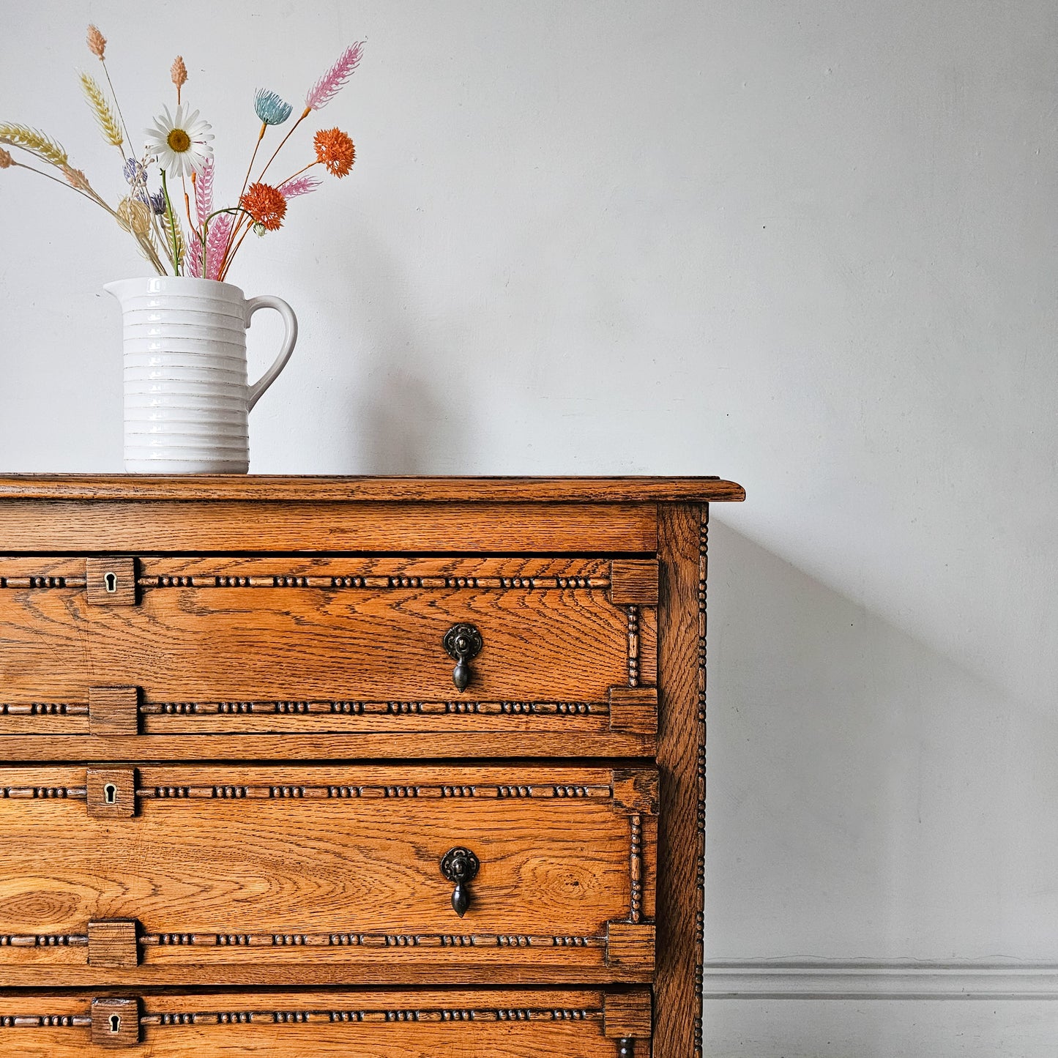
[request] Along the viewing direction, how far away is the wheat stalk at (102,111)? A rough figure will do. Don't use digits.
[reply] One hundred twenty-seven centimetres.
[request] Give an estimate of the distance between the dark metal drop handle at (460,876) and the jug handle at (282,349). A rough figure will do. Don't use digits.
[reply] Fifty-five centimetres.
[request] How far from the camera would you say the jug handle at (282,349) is? A rough figure will do. Don't use digits.
[reply] One hundred thirty-three centimetres.
[request] How far is the white ceramic jug at (190,373) from me, looking through this camera? A rough figure will do. Don't use digits.
[reply] One hundred twenty-four centimetres.
